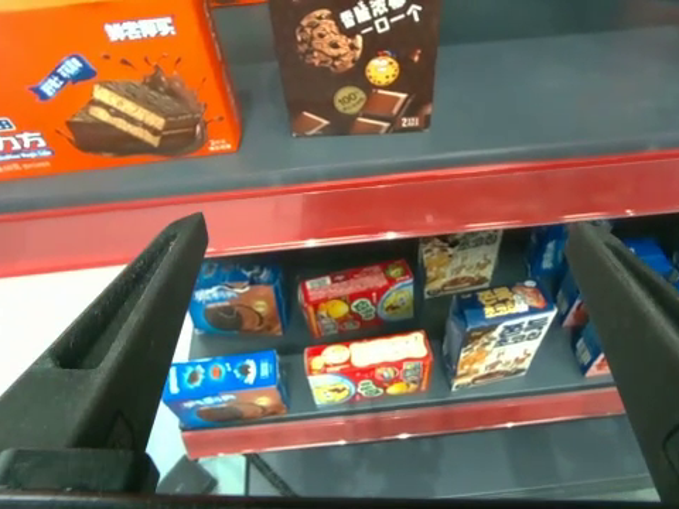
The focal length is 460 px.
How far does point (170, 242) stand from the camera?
0.112m

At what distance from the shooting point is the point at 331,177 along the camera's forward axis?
261 millimetres

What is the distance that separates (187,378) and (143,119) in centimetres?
33.1

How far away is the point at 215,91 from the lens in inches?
9.50

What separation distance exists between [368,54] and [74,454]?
0.220m

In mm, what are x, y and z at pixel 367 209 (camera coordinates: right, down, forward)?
(16, -25, 265)

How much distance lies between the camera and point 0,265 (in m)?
0.274

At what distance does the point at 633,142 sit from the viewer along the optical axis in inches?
10.51

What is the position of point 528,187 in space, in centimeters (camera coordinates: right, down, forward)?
(10.8, -3.9, 26.6)

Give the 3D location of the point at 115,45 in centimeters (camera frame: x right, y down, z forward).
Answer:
(-10.5, -9.8, 22.1)

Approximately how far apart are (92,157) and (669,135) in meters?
0.334

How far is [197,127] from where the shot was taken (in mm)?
256

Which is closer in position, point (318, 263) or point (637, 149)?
point (637, 149)

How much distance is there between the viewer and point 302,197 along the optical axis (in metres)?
0.259

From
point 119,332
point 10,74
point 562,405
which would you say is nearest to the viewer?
point 119,332

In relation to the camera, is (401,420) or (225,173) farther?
(401,420)

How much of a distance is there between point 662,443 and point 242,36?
360 mm

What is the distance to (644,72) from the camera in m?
0.311

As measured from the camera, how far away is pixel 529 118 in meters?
0.281

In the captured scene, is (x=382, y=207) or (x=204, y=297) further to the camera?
(x=204, y=297)

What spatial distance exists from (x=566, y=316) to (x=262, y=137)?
475mm

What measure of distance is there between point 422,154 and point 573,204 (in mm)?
97

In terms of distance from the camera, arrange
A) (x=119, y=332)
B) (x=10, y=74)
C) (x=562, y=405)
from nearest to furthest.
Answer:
(x=119, y=332) < (x=10, y=74) < (x=562, y=405)
